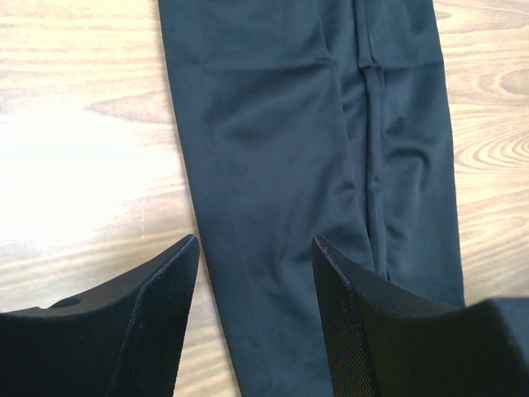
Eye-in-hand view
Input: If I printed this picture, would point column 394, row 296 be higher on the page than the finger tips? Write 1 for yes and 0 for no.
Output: 0.
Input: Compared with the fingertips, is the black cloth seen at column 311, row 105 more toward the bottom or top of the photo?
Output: The black cloth seen at column 311, row 105 is nearer the top of the photo than the fingertips.
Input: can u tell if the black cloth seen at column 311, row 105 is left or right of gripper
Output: From what I can see, right.
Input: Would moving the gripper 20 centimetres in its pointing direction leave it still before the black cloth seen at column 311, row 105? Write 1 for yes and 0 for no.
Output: 0
